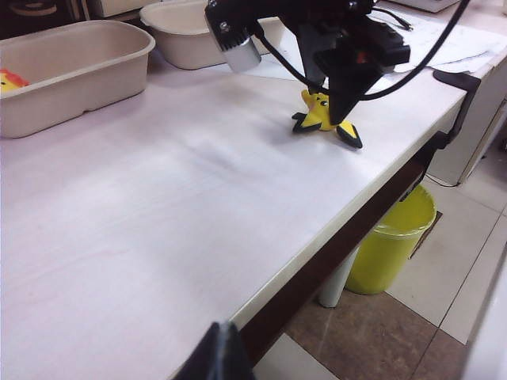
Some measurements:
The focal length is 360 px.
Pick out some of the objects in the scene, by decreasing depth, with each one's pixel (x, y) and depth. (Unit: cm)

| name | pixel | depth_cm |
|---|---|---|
| yellow trash bin | [382, 254] | 92.9 |
| black clamp | [470, 84] | 42.1 |
| beige plastic bin | [70, 70] | 39.1 |
| yellow and orange toy | [9, 81] | 30.6 |

